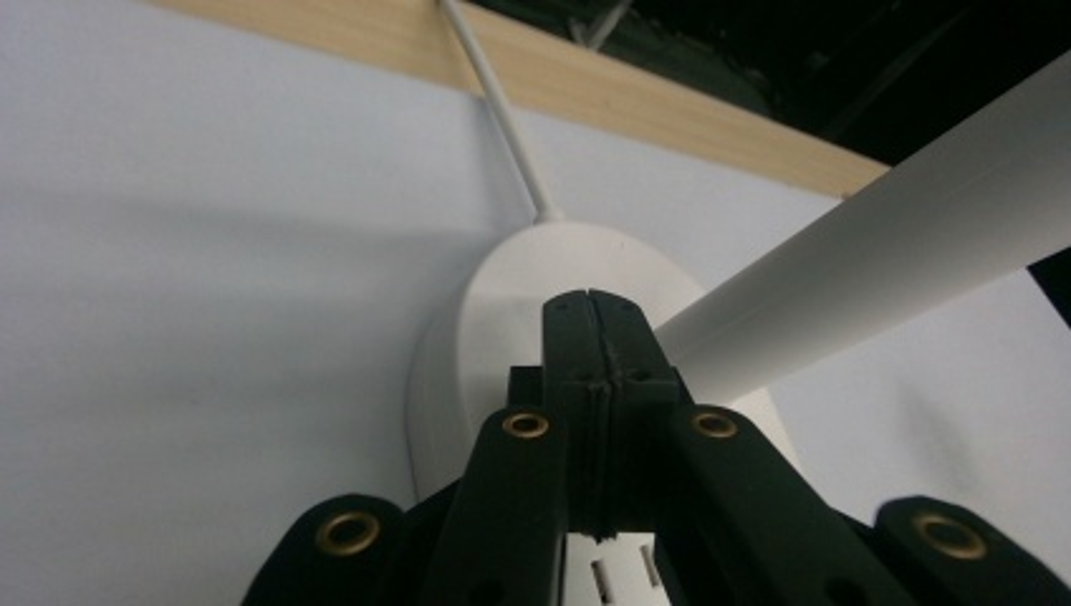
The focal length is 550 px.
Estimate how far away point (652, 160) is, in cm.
25.1
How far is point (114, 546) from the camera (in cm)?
9.3
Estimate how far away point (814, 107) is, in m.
1.62
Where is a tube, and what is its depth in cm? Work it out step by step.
Location: (885, 258)
Edge pixels: (861, 192), (935, 304)
Apparent span = √((935 − 861)² + (304 − 192)²) = 134 px
Real span ≈ 2.1 cm
Distance = focal length × real span ÷ apparent span = 550 × 2.1 ÷ 134 = 8.6 cm
